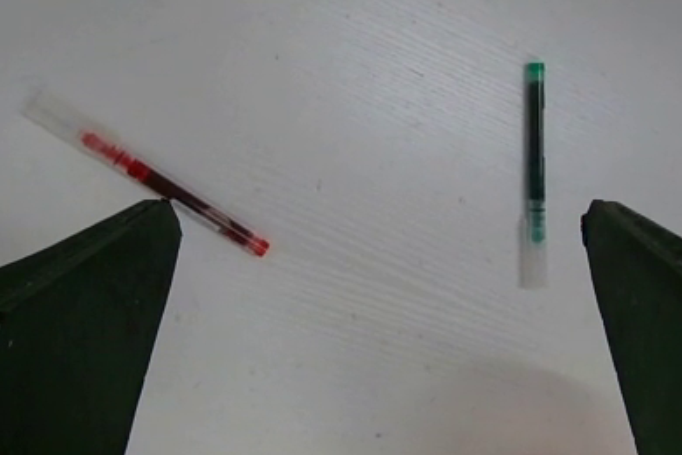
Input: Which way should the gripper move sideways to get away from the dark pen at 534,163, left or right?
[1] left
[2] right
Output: 1
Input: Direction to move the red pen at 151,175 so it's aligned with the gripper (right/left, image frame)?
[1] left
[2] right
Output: 2
